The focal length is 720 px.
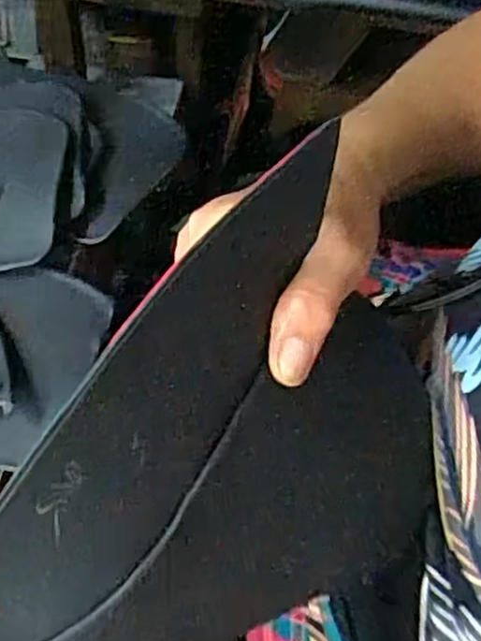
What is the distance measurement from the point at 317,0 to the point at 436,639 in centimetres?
52.1

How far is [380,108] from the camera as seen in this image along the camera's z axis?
343 millimetres

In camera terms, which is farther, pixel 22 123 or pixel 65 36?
pixel 65 36

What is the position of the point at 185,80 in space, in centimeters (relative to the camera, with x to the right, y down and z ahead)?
(-7.5, -33.2, 96.3)

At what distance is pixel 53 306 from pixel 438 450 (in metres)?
0.186

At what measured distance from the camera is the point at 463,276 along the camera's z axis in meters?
0.327

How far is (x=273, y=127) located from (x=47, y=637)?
35.79 inches

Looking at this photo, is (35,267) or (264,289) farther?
(35,267)

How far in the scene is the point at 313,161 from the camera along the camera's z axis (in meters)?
0.254

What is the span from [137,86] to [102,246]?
0.639 m

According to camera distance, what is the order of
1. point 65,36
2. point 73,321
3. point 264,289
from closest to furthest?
point 264,289
point 73,321
point 65,36

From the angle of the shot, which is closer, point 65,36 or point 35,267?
point 35,267

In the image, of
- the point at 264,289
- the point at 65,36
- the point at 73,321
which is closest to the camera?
the point at 264,289

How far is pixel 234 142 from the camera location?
104.3cm

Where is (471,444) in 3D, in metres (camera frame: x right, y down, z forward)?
(0.086, 0.045, 0.291)

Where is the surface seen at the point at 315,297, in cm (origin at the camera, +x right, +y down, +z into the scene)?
(2.6, -0.9, 26.4)

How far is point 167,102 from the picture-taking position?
977mm

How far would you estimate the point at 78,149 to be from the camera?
374 mm

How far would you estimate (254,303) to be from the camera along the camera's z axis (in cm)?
26.0

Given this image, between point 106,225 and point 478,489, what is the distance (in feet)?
0.691

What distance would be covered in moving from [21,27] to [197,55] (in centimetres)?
27.7

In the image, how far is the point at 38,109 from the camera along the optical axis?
383 millimetres

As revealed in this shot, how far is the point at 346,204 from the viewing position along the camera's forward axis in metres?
0.280
